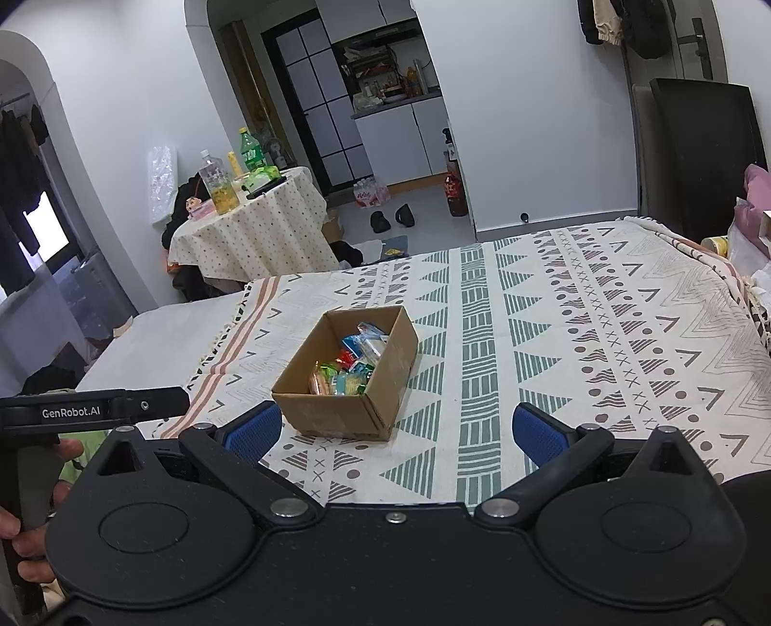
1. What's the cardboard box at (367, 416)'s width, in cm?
About 17.9 centimetres, judging by the image.
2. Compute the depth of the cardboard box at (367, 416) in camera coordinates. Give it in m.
It's about 0.439 metres away.
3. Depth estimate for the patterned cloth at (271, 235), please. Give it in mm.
The depth is 1115 millimetres.
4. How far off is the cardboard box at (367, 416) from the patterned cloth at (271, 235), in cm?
I'd say 86.5 centimetres.
